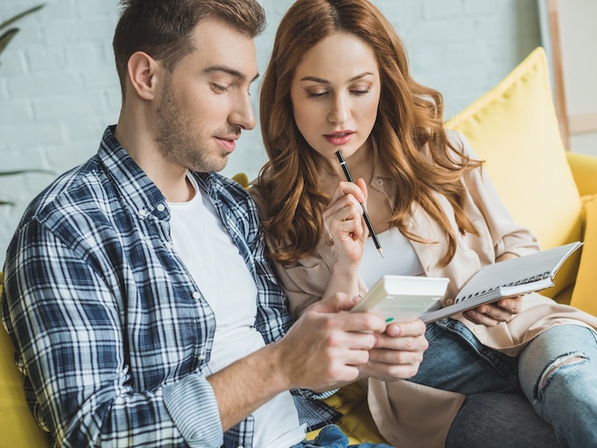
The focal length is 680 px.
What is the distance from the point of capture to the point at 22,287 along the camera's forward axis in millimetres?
1066

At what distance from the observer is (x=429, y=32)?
9.15 ft

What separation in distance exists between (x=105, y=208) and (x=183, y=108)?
0.80ft

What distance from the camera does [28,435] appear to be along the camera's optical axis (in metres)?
1.14

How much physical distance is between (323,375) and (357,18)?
79cm

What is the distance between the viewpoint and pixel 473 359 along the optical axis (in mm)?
1433

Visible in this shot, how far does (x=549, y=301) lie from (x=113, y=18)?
2.05 meters

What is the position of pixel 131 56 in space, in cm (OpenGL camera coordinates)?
(-32, 32, -131)

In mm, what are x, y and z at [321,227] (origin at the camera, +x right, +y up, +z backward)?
(51, -8, -1531)

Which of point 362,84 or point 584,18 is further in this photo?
point 584,18

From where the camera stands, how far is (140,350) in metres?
1.13

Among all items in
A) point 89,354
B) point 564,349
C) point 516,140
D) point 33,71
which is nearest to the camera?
point 89,354

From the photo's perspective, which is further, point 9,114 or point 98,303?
point 9,114

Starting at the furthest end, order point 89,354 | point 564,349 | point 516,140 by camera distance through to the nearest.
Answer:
point 516,140, point 564,349, point 89,354

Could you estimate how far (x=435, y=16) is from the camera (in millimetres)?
2776

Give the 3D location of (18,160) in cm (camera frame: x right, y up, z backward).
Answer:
(-114, 26, -280)

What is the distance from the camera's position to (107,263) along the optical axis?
1137 mm

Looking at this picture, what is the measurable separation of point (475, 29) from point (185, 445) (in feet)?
7.44

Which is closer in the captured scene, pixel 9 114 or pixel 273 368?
pixel 273 368

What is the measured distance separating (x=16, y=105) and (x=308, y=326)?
2133 mm

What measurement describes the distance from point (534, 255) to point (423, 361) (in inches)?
12.7

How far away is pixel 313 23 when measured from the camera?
1.44 metres

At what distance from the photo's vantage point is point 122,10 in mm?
1393
